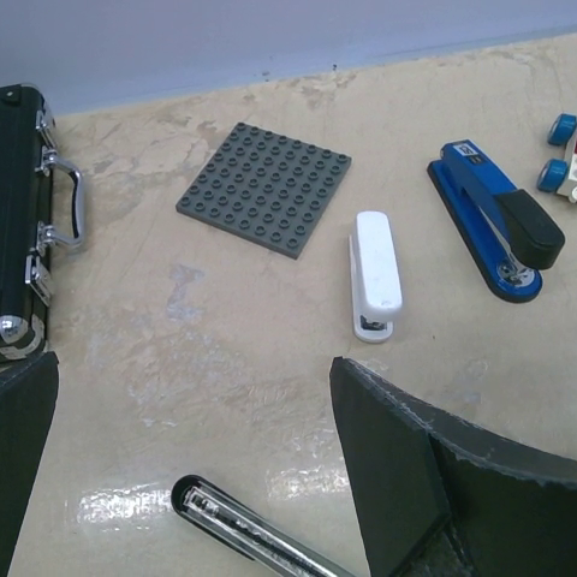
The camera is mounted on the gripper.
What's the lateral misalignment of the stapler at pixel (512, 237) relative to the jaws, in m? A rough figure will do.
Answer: Right: 0.23 meters
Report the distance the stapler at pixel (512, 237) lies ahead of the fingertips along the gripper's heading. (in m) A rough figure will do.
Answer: Around 0.18 meters
